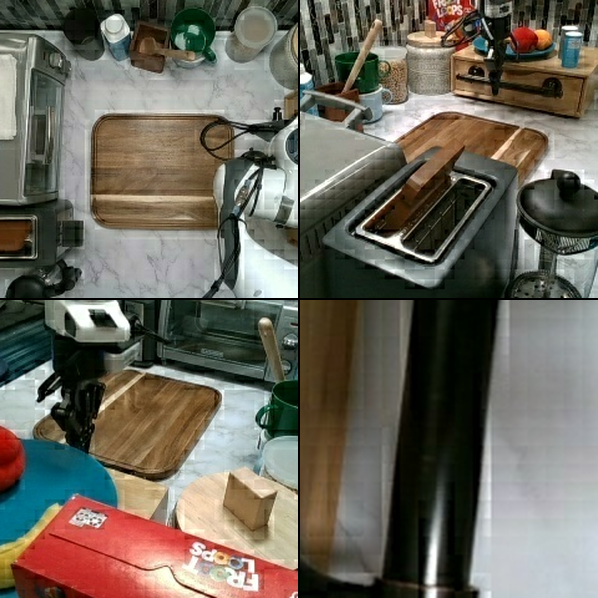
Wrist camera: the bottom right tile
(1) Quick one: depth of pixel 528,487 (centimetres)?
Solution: 24.8 cm
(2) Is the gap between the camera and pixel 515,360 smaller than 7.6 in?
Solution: no
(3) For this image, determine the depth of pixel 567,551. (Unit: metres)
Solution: 0.244 m
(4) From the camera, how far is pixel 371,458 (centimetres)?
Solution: 25.0 cm
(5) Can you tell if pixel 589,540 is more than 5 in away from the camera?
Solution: yes
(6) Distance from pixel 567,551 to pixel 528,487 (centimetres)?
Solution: 2.5 cm
